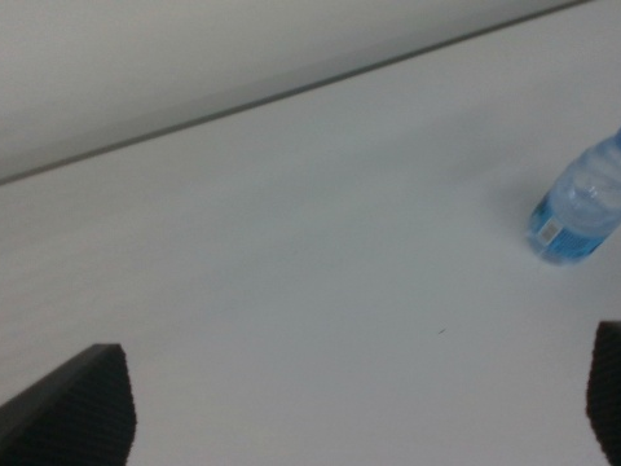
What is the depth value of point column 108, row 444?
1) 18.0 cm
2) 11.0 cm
2) 11.0 cm
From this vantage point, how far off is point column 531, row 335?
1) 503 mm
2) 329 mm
1) 503 mm
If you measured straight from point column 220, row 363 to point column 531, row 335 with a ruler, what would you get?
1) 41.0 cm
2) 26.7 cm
2) 26.7 cm
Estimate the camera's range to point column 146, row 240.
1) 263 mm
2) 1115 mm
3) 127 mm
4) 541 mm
4) 541 mm
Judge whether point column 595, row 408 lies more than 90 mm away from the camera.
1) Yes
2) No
1) Yes
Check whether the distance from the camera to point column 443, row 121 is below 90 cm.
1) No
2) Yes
2) Yes
